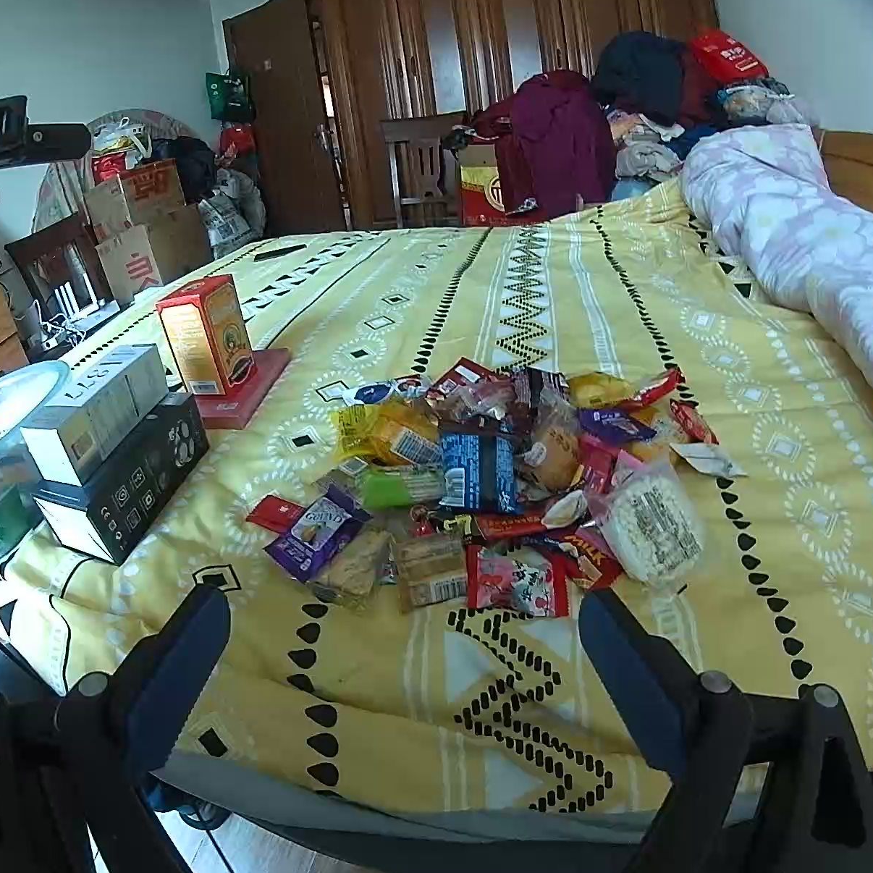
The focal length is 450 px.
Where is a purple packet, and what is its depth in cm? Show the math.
Location: (329, 525)
Edges: (283, 568), (352, 500)
Apparent span = sqrt((352 - 283)^2 + (568 - 500)^2) = 97 px
Real span ≈ 7.4 cm
Distance from the camera = focal length * real span / apparent span = 450 * 7.4 / 97 = 34.3 cm
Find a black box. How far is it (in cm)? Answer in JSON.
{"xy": [100, 518], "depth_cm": 30.5}
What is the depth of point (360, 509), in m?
0.336
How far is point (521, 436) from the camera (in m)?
0.349
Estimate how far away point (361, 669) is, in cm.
23.7
